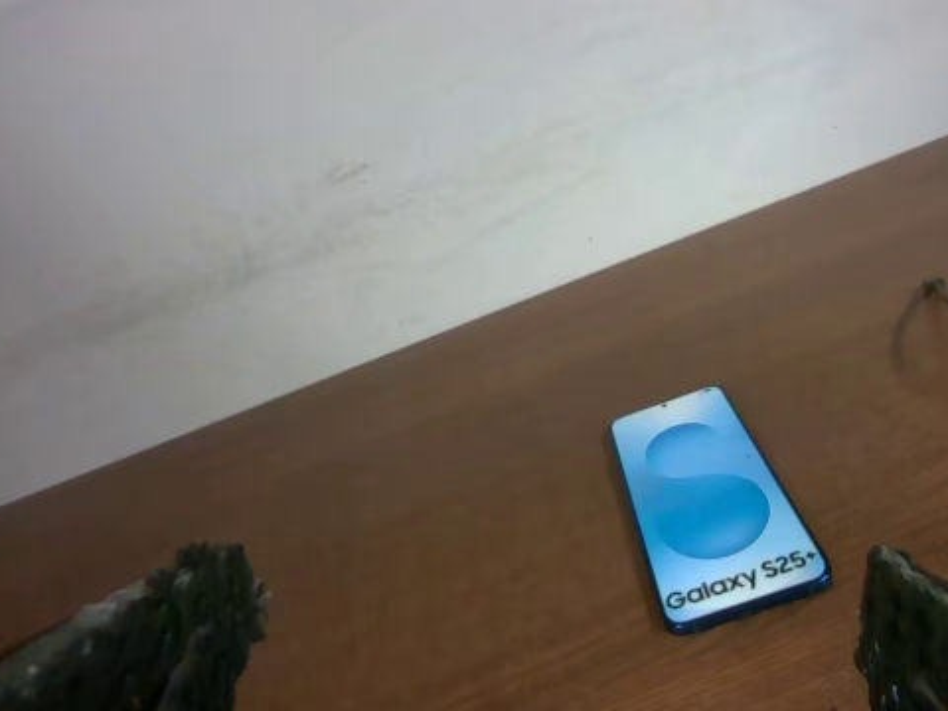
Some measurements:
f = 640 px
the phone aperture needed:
0.07 m
